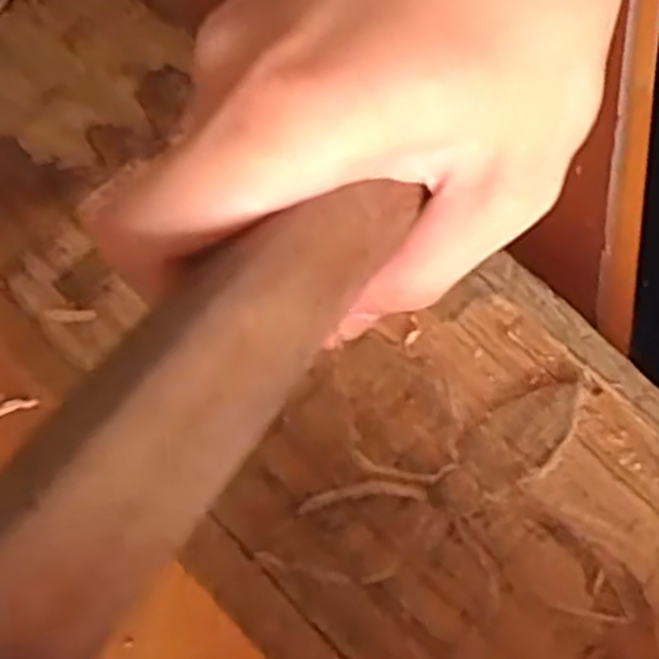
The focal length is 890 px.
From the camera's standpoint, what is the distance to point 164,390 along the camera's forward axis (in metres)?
0.160

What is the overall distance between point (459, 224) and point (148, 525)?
91 mm

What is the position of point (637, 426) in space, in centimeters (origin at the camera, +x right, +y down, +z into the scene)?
(7.9, 2.5, 22.2)

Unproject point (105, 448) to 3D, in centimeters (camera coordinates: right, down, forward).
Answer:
(-3.4, 1.8, 15.3)

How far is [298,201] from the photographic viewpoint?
0.595 feet

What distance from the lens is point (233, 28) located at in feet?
0.593

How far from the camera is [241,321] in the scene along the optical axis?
17.0 cm

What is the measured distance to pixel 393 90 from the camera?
0.560ft

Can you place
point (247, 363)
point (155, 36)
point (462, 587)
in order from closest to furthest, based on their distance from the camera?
point (247, 363)
point (462, 587)
point (155, 36)

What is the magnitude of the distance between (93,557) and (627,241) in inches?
7.68

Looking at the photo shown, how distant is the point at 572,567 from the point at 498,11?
131 millimetres

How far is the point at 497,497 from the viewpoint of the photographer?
222 millimetres

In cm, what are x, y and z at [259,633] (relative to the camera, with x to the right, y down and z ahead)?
(-1.5, 7.1, 22.4)

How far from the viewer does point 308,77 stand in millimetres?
170

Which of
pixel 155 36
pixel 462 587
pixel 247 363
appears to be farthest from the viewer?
pixel 155 36

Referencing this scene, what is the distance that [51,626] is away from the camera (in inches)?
5.77

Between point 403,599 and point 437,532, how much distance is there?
17 millimetres

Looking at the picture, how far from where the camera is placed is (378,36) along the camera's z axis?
170mm

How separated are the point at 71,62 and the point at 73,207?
0.161ft

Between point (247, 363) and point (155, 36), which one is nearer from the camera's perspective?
point (247, 363)

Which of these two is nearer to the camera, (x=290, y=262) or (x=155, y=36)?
(x=290, y=262)

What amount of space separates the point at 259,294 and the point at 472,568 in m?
0.092
